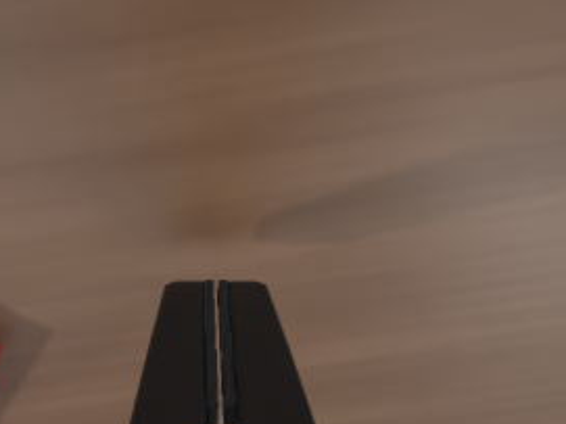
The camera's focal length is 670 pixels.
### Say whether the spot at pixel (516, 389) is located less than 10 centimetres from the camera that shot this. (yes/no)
No.

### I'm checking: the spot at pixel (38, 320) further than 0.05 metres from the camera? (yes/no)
Yes.

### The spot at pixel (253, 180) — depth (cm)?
~11.1 centimetres.

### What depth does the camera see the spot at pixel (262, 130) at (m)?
~0.108 metres.

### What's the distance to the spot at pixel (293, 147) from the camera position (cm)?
~10.9 centimetres.

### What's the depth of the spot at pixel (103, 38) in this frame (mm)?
~99 millimetres.

